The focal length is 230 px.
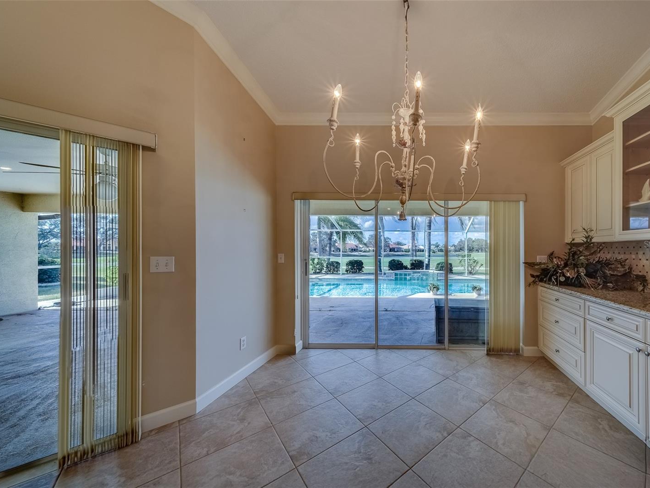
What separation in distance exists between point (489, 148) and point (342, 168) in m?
1.79

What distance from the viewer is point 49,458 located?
1373 millimetres

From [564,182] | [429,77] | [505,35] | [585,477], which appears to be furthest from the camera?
[564,182]

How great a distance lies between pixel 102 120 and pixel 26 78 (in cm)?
33

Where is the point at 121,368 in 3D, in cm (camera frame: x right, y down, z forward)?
(-136, 83, 147)

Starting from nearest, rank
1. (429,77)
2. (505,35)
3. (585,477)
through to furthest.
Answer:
(585,477), (505,35), (429,77)

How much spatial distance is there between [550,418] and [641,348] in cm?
79

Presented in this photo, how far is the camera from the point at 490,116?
278cm

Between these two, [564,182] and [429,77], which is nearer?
[429,77]

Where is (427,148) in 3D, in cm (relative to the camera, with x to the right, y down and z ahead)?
(125, -117, 283)

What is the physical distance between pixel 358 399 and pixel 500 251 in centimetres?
243

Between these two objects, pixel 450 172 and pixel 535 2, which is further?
pixel 450 172

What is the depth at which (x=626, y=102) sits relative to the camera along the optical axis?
191 centimetres

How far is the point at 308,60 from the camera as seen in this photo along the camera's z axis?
79.9 inches

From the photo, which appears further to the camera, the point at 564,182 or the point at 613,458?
the point at 564,182

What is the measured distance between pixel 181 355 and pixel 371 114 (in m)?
3.13

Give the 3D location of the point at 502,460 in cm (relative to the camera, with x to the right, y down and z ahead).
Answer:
(109, 134, 144)

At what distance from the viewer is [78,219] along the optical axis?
1.35 meters

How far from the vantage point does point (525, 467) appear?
1.40 meters

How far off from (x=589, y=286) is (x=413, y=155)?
97.8 inches

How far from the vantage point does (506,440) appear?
1587 millimetres

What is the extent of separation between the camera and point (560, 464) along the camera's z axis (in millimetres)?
1421

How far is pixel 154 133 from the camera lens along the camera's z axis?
159 cm
